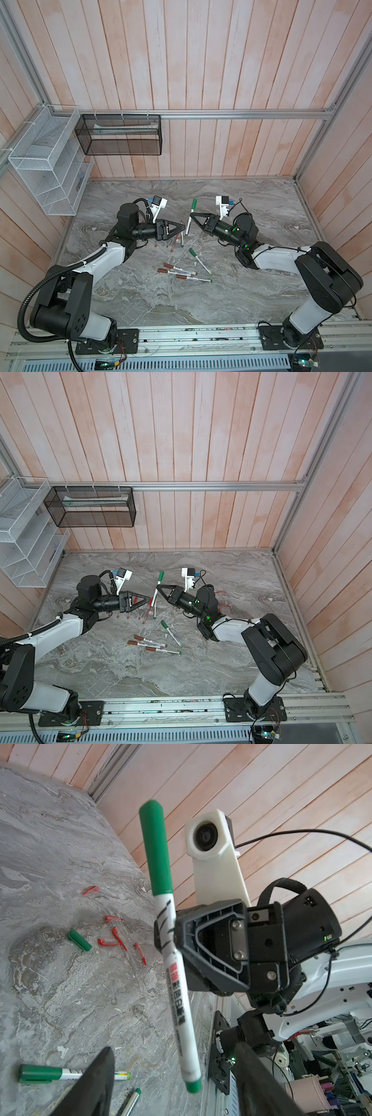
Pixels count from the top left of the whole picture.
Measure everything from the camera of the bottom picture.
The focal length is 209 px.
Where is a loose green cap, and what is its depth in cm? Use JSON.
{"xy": [80, 940], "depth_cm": 33.1}
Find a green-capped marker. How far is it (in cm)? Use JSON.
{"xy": [174, 969], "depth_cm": 11.8}
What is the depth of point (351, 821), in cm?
56.0
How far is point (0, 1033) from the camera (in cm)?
20.9
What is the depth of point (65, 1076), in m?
0.23
